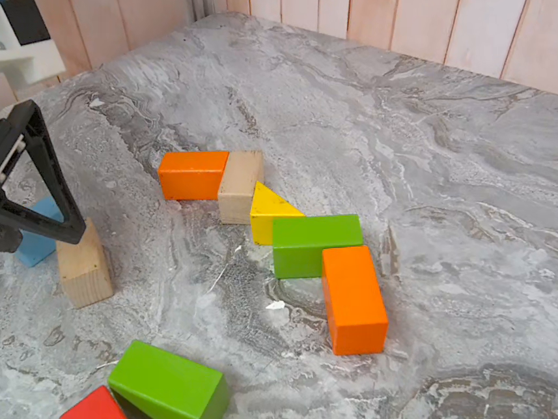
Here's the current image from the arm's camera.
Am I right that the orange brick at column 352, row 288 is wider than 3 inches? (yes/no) no
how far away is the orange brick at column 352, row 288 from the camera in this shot 26.4 centimeters, roughly.
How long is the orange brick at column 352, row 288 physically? I make the orange brick at column 352, row 288 about 6.4 centimeters.
